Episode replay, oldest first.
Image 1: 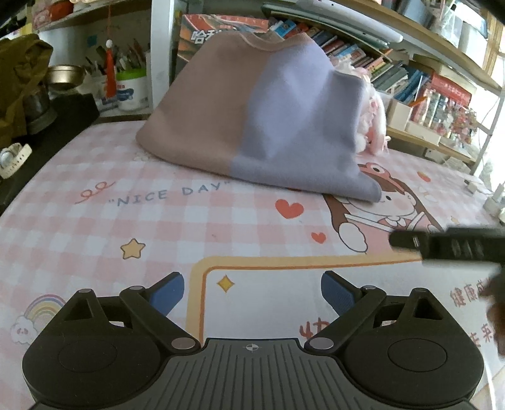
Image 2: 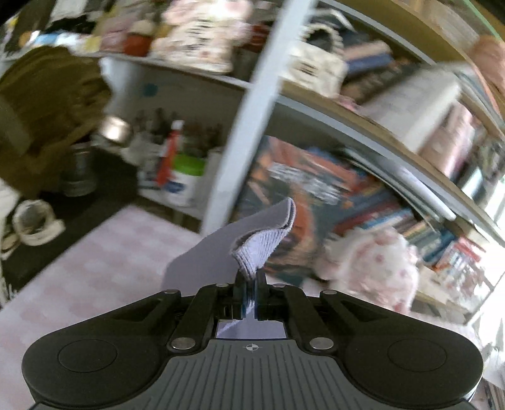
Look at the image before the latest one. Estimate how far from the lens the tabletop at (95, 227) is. It's roughly 215 mm from the lens.
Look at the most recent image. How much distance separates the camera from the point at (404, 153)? It's roughly 364 mm from the lens.
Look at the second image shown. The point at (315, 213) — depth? Maybe 393 mm.
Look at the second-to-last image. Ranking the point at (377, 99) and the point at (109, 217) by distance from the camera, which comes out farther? The farther one is the point at (377, 99).
